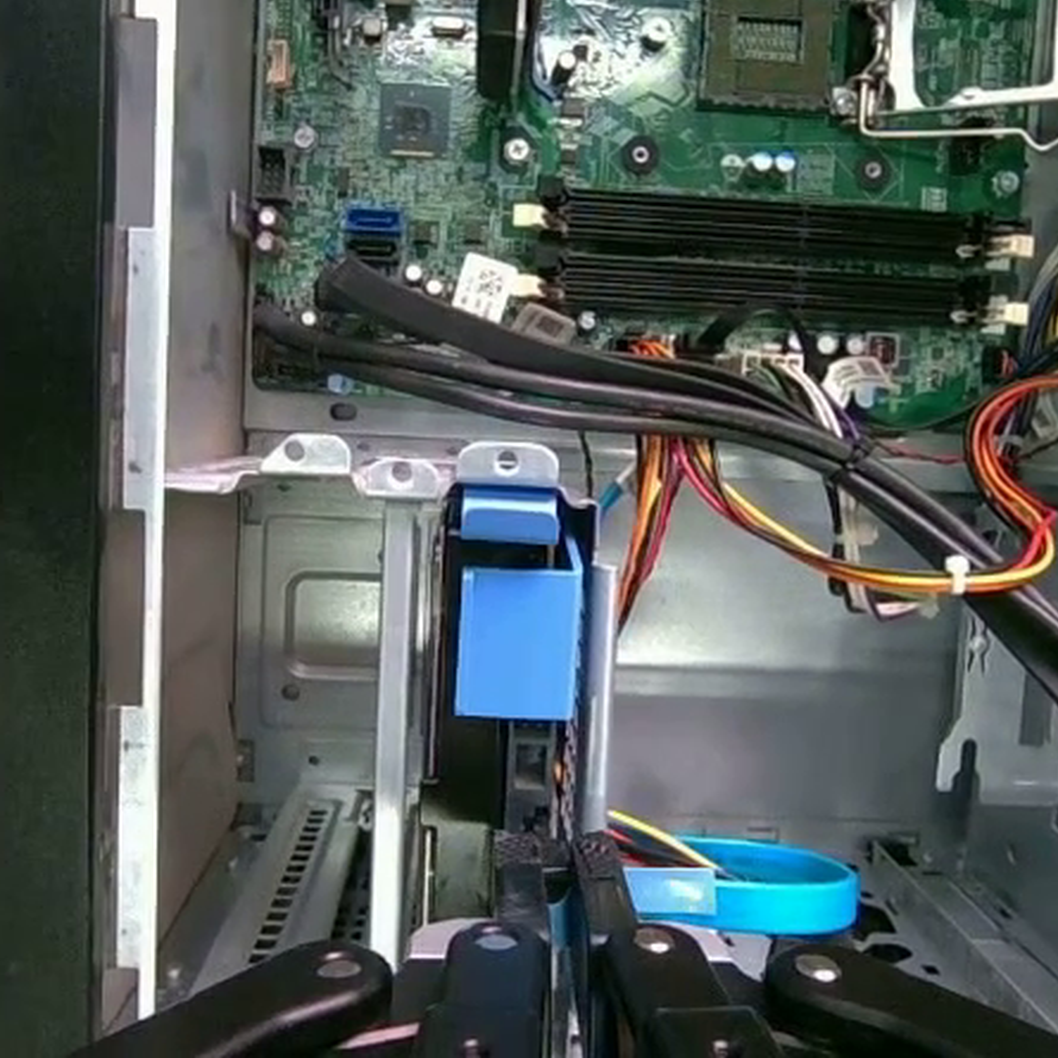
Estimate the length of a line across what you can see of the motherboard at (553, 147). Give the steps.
Real size: about 24.3 cm
Endpoints: (258, 131), (1023, 174)
Apparent size = sqrt((1023 - 258)^2 + (174 - 131)^2) = 766 px
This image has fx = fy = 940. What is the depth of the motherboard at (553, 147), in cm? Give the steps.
Depth = focal length * real size / apparent size = 940 * 24.3 / 766 = 29.8 cm
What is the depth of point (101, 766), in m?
0.15
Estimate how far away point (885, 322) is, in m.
0.30
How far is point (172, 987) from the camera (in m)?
0.21
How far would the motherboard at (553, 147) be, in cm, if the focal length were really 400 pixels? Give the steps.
Depth = focal length * real size / apparent size = 400 * 24.3 / 766 = 12.7 cm
